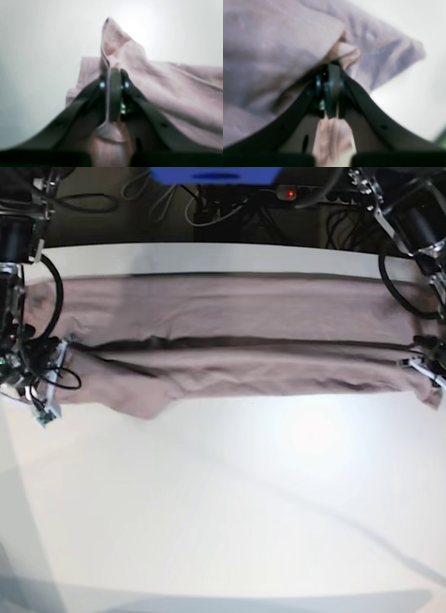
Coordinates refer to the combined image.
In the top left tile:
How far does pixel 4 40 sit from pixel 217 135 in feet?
0.95

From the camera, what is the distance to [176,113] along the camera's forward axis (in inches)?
5.58

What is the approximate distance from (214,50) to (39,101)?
9.23 inches

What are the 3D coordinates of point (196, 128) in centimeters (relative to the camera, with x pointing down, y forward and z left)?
(5.1, 14.3, -9.7)

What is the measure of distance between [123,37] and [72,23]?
0.233ft

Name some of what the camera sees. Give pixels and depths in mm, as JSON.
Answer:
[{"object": "t-shirt", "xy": [169, 88], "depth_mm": 146}, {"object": "table", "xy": [18, 46], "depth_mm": 168}]

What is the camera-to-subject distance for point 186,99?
0.14 meters

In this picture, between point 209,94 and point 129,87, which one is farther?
point 209,94

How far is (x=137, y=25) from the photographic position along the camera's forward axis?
0.17 meters

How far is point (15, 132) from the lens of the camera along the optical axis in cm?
16.5

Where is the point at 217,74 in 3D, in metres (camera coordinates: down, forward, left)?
(-0.011, 0.145, -0.123)

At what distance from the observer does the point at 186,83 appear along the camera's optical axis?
14.7 centimetres

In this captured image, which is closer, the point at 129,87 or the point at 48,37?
the point at 129,87

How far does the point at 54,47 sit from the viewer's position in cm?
16.6

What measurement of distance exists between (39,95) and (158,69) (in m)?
0.15

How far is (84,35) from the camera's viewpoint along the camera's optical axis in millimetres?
165

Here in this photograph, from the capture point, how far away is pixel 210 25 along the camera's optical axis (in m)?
0.16
